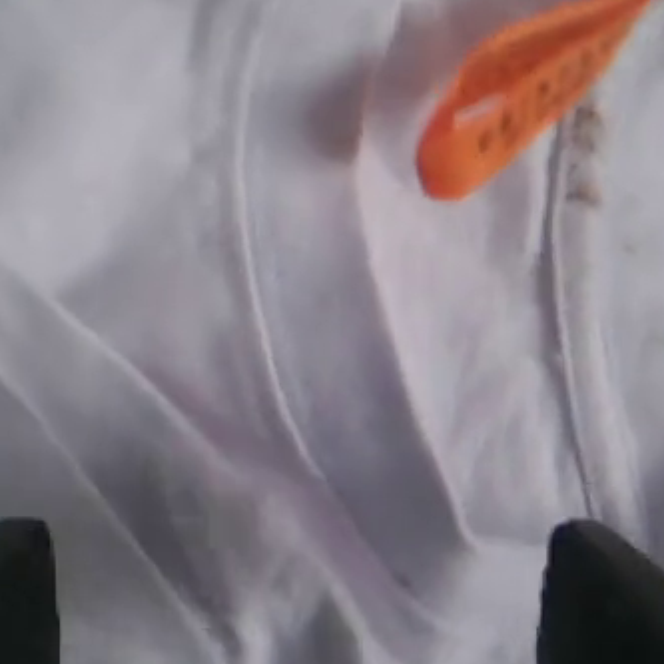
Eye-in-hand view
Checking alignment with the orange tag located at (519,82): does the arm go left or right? right
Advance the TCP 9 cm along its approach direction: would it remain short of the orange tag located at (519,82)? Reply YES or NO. NO.
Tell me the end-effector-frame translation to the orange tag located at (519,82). Right: 3.0 cm / up: 5.6 cm / forward: 3.9 cm.
